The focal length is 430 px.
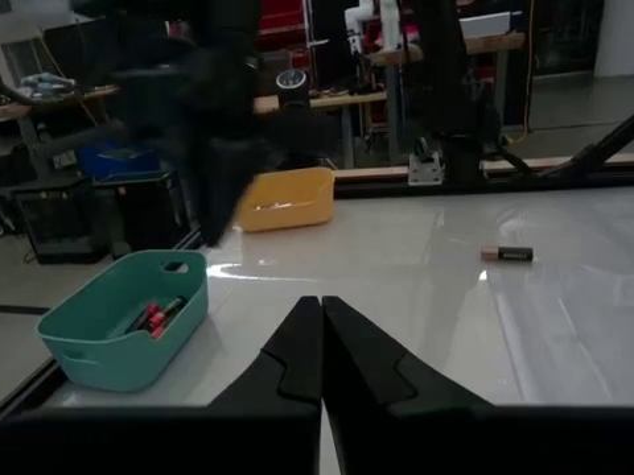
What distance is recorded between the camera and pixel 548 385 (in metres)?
0.313

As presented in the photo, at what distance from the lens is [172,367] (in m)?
0.363

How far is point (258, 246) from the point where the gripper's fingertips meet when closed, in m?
0.477

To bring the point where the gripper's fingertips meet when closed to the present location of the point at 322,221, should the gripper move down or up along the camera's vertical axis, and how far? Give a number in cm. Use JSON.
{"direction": "up", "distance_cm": 4.4}

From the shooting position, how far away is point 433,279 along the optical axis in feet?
1.511

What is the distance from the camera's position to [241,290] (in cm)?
47.4

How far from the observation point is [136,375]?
324mm

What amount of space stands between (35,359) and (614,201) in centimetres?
210.1

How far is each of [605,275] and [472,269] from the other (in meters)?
0.118

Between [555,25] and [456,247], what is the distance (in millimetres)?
5427

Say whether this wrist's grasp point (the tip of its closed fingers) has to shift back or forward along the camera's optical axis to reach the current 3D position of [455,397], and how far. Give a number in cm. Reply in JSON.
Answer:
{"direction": "back", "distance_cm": 5.0}

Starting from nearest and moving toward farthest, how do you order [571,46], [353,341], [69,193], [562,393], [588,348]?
[353,341]
[562,393]
[588,348]
[69,193]
[571,46]

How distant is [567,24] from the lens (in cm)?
480.8

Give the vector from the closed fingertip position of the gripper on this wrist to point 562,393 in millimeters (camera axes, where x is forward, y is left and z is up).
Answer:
(196, -167, -87)

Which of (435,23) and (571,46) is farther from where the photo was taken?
(571,46)

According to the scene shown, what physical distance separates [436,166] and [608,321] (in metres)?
0.406

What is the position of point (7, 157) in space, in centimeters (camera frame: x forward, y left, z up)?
(332.9, 259.0, 67.0)

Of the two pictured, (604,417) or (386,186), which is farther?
(386,186)

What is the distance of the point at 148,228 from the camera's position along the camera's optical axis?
251.6 centimetres

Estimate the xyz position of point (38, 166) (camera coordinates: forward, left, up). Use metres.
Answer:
(3.179, 2.201, 0.561)

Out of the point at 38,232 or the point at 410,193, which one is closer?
the point at 410,193

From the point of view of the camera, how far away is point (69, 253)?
2.750 m

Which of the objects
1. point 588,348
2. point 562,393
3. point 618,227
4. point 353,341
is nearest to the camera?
point 353,341

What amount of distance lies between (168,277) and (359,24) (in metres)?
2.620

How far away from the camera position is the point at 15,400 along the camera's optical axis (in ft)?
1.034

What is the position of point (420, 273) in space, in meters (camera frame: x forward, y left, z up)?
(0.471, -0.110, -0.039)

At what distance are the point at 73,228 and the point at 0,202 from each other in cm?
121.1
